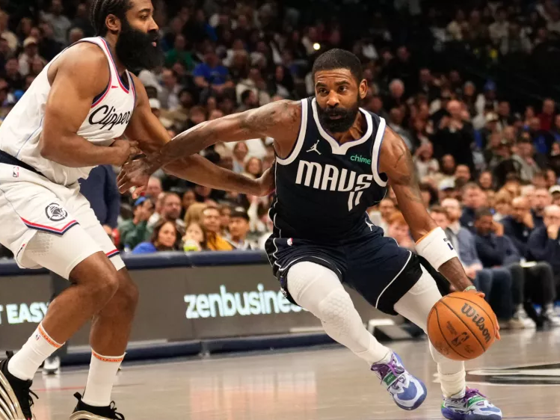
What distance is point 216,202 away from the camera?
1369 cm

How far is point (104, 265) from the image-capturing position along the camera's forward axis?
17.7 ft

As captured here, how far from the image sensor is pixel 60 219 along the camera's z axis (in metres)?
5.41

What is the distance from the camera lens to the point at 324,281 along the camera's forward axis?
5.69 metres

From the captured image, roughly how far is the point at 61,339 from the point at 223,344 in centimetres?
546

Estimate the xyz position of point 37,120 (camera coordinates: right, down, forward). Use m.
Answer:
(-1.20, -0.44, 5.55)

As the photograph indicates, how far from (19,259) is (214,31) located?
14.2 m

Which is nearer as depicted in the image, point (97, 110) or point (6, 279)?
point (97, 110)

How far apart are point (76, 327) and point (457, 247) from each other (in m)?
8.01

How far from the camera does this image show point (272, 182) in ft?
20.8

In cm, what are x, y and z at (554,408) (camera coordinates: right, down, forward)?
(146, 106, 604)

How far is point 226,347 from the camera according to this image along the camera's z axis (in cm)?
1088

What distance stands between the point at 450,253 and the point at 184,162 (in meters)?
1.56

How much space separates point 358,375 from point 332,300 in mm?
2939

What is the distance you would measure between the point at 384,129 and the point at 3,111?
9.13m

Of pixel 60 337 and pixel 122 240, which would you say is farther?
pixel 122 240

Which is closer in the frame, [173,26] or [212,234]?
[212,234]

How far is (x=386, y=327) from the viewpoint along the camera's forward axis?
12.0m

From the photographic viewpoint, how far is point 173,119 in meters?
15.5

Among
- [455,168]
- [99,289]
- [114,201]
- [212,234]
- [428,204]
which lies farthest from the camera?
[455,168]

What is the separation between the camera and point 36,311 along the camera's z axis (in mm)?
9822

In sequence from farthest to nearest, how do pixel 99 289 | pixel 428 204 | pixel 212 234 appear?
pixel 428 204 → pixel 212 234 → pixel 99 289

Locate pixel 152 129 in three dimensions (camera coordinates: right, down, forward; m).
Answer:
(-0.70, -0.44, 6.16)
